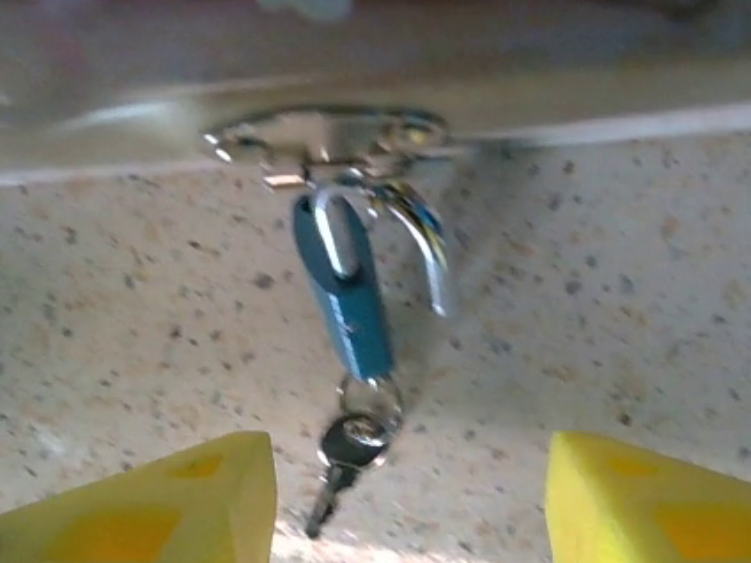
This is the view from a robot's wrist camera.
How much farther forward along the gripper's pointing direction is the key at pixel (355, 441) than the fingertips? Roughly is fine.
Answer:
Around 4 centimetres
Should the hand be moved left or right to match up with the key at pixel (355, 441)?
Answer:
Left
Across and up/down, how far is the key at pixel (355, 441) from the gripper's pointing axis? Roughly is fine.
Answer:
1 centimetre to the left, then 3 centimetres down
